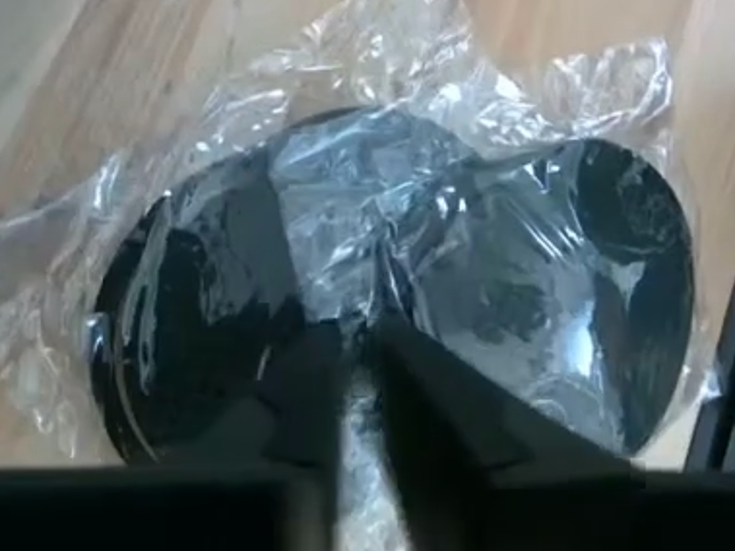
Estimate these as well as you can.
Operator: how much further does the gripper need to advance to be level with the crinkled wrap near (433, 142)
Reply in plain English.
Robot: The fingertips would draw even with the crinkled wrap near (433, 142) after a forward move of 0.033 metres.
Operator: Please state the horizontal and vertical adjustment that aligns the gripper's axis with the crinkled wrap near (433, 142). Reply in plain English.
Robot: To center the crinkled wrap near (433, 142) on the tool axis, the gripper moves 0.019 metres to the right and 0.027 metres up.
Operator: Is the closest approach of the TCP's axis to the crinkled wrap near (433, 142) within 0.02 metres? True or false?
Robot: false
